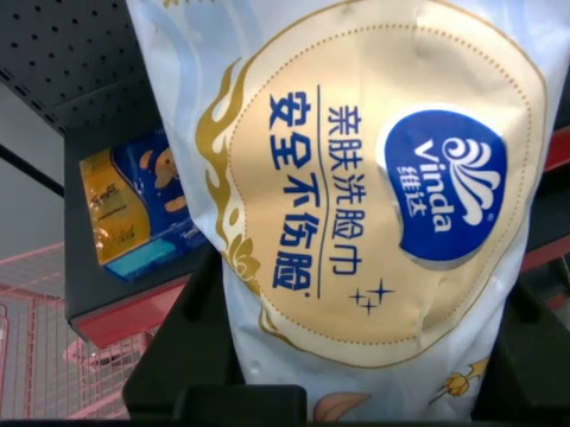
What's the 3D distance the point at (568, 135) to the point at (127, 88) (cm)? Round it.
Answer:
55 cm
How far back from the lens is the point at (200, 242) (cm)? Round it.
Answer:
41 cm
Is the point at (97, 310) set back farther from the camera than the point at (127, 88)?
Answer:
no
